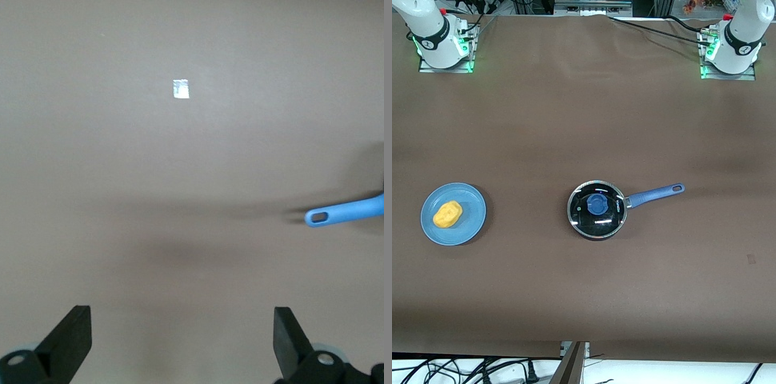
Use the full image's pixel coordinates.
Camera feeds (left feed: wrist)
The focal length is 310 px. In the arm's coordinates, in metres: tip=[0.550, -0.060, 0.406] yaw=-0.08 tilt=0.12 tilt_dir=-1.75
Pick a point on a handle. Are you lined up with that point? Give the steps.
Handle: at (353, 211)
Spot straight below the gripper: (200, 182)
Offset right in the image ≈ 0.239 m
Offset up in the image ≈ -0.033 m
Image right, in the arm's axes = (cos(yaw), sin(yaw)) = (cos(-0.08), sin(-0.08)) = (0.997, -0.080)
Image up, in the arm's axes = (-sin(yaw), cos(yaw)) = (0.080, 0.997)
Move = offset right × image right + offset up × image up = 0.239 × (0.997, -0.080) + (-0.033) × (0.080, 0.997) = (0.236, -0.052) m
New position = tip + move = (0.550, -0.060) + (0.236, -0.052) = (0.786, -0.112) m
Distance to move = √(0.236² + (-0.052)²) = 0.242 m
Lined up (within 0.02 m)? 0.242 ≥ 0.02, so no
